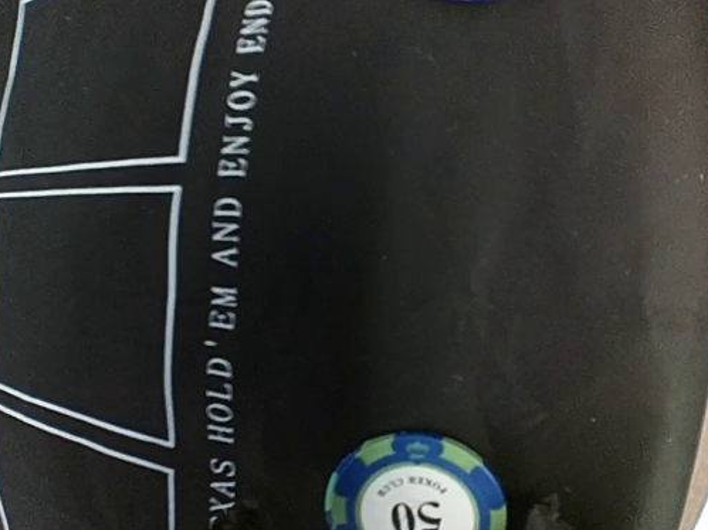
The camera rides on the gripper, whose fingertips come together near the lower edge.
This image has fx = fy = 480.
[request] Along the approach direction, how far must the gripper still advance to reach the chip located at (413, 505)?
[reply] About 0.6 cm
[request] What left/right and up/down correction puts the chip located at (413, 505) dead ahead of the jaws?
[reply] Right by 0.4 cm / up by 0.2 cm
